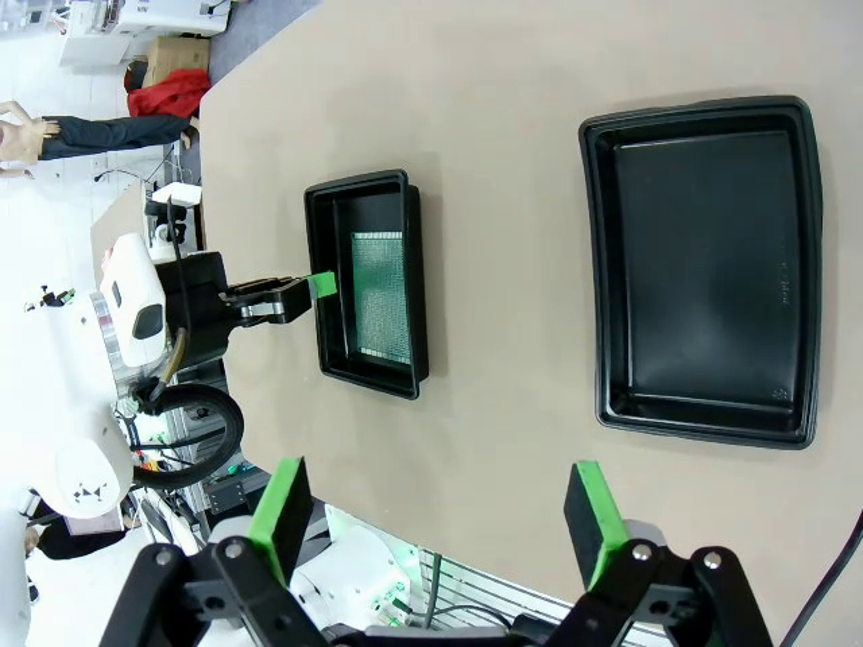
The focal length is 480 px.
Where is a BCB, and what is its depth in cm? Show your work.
Pixel: (379, 295)
Edges: (377, 232), (384, 359)
Size in the image = √((384 - 377)² + (359 - 232)²) = 127 px
Physical size ≈ 11.9 cm
Depth = focal length · physical size / size in the image = 480 · 11.9 / 127 = 45.0 cm
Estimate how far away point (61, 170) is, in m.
2.281
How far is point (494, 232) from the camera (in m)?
0.353
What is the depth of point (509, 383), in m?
0.372
